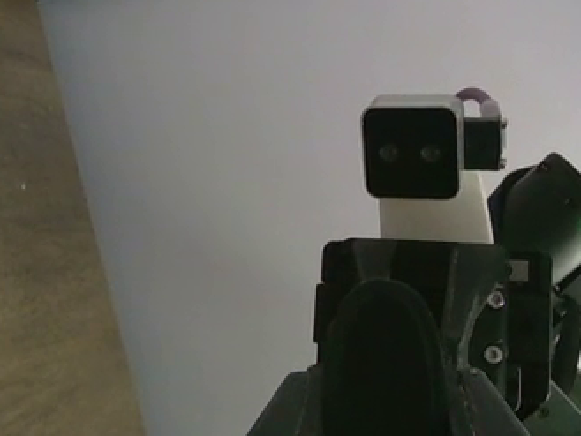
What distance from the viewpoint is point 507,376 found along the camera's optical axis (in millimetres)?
269

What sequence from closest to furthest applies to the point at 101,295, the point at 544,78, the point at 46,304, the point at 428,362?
the point at 428,362 < the point at 46,304 < the point at 101,295 < the point at 544,78

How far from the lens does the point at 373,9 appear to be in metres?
0.832

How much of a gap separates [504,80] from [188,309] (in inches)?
18.57

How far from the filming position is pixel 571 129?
817mm

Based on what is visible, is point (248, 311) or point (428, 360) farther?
point (248, 311)

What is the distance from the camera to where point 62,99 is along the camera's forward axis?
0.803 meters

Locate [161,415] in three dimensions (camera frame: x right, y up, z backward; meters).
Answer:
(-0.147, -0.228, -0.848)

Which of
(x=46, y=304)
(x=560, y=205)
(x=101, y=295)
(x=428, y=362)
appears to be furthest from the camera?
(x=101, y=295)

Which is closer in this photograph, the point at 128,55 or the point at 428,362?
the point at 428,362

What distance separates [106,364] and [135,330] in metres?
0.109

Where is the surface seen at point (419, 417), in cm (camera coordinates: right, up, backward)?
(1.4, -2.2, -7.6)

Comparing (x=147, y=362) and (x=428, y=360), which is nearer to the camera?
(x=428, y=360)

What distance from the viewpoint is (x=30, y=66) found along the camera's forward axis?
0.738m

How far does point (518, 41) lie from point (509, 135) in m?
0.118

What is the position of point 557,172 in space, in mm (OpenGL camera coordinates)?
(139, 24, -347)

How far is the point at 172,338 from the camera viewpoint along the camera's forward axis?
847mm

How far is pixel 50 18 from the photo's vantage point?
0.852 metres

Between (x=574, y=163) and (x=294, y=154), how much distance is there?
0.346 metres

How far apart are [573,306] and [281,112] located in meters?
0.534

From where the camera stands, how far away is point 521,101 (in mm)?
821

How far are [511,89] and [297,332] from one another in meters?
0.395

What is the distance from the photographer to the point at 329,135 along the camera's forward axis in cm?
83.8
